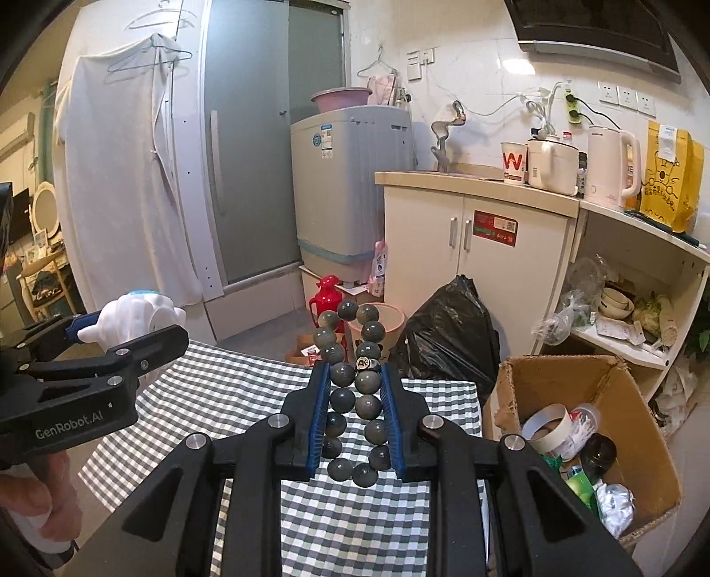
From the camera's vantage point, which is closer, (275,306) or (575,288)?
(575,288)

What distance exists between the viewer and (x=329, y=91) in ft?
3.31

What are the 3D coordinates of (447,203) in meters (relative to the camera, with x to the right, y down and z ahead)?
(0.297, -0.307, 0.815)

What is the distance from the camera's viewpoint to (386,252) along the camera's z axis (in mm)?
1116

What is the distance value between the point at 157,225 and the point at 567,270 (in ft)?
4.91

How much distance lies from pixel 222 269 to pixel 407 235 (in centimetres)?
92.3

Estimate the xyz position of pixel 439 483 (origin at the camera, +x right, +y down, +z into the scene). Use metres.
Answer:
(0.020, 0.044, 0.052)

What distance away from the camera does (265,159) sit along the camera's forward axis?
1.21m

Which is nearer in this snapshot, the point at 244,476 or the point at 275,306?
the point at 244,476

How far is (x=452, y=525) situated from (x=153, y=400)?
524 mm

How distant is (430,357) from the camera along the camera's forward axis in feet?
2.74

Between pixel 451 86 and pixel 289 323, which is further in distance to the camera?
pixel 289 323

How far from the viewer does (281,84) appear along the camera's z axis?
1.09 metres

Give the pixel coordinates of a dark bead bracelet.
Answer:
(353, 391)

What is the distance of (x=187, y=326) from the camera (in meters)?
1.20

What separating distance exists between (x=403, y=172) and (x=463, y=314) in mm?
528

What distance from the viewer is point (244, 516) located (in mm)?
41

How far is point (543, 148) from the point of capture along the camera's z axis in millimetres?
512
